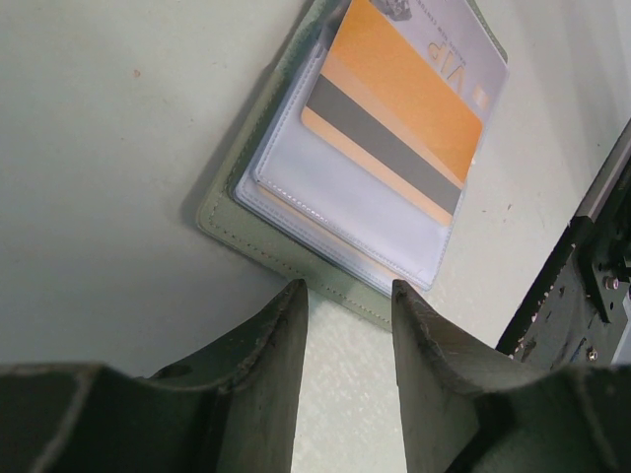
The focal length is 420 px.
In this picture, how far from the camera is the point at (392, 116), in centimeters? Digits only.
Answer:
16.1
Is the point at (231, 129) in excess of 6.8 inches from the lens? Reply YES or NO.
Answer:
NO
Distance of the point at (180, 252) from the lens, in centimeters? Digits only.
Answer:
13.1
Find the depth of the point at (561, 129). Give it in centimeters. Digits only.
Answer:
26.4
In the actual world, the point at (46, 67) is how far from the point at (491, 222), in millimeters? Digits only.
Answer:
200
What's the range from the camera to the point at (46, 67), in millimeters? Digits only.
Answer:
110
